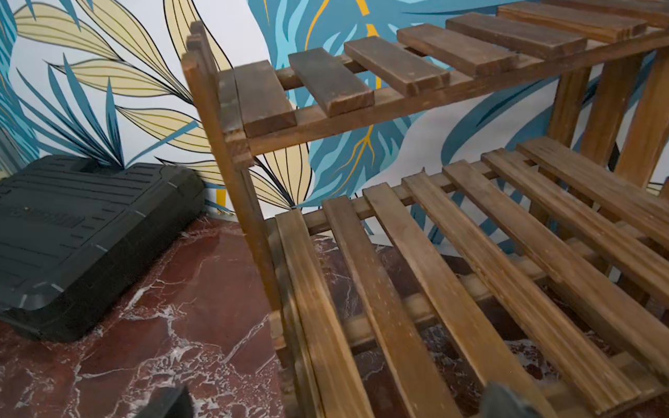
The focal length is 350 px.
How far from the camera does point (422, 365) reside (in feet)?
0.636

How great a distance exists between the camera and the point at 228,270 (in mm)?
487

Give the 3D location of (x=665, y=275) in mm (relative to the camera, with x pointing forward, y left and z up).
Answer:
(214, -202, -38)

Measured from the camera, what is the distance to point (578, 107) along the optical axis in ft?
1.043

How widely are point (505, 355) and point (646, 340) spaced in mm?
73

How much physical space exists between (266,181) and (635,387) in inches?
18.43

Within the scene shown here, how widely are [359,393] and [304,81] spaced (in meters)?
0.163

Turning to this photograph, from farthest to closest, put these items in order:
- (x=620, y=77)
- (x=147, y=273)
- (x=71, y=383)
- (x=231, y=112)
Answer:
1. (x=147, y=273)
2. (x=71, y=383)
3. (x=620, y=77)
4. (x=231, y=112)

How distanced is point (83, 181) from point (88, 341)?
0.272 m

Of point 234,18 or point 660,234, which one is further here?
point 234,18

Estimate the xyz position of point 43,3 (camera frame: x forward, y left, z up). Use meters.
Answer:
(0.501, 0.420, 0.276)

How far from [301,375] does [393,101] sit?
0.148 m

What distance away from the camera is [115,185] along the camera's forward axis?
0.551 meters

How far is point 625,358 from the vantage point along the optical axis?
0.615 ft

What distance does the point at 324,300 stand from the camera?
23.4cm

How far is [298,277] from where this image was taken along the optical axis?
252 mm

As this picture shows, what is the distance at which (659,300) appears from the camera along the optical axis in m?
0.209

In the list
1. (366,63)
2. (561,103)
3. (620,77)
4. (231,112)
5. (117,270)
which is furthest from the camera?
(117,270)

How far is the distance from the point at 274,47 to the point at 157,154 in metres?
0.302

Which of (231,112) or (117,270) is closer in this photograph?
(231,112)

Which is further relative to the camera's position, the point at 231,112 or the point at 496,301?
the point at 496,301

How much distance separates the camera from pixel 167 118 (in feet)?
1.782

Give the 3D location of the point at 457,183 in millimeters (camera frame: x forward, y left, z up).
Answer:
(317, -111, 22)
